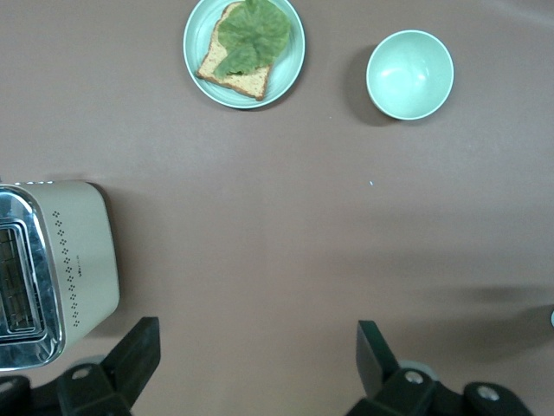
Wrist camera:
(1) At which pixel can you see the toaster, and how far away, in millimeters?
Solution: (61, 269), 457 millimeters
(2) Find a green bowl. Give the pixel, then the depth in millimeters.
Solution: (409, 74), 561 millimeters
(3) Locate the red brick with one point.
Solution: Not in the image
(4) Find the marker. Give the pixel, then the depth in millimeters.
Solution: Not visible
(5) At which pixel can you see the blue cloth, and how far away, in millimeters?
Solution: Not in frame
